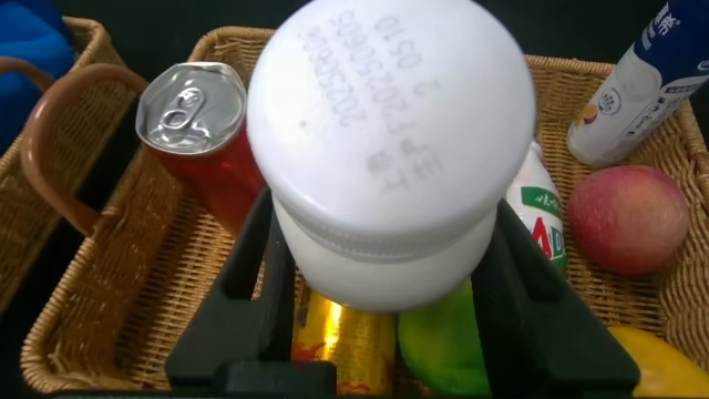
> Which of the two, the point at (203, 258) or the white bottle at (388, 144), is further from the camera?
the point at (203, 258)
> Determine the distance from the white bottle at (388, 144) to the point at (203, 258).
26.2 cm
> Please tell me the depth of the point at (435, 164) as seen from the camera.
6.3 cm
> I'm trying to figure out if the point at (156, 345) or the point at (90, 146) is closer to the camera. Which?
the point at (156, 345)
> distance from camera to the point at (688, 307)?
23.5 cm
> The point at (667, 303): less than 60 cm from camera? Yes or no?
yes
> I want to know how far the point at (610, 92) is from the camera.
26.2 cm
